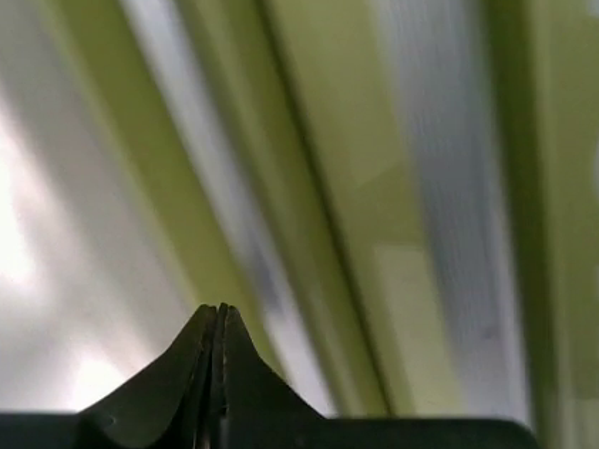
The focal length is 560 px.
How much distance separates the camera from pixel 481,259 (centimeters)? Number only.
8.4
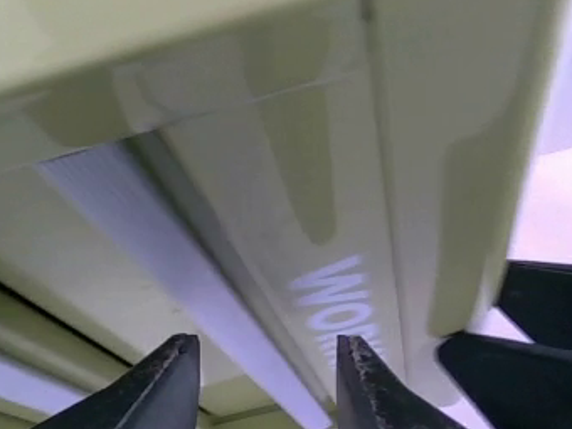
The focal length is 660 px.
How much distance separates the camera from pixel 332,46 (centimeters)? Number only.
8.2
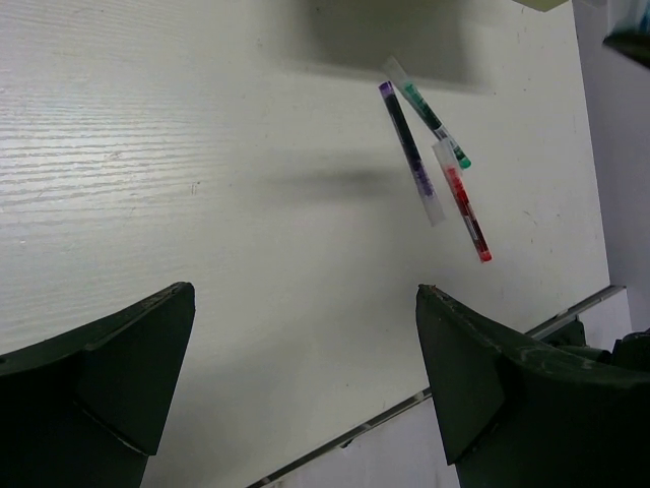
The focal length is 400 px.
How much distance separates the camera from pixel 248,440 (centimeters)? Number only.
27.1
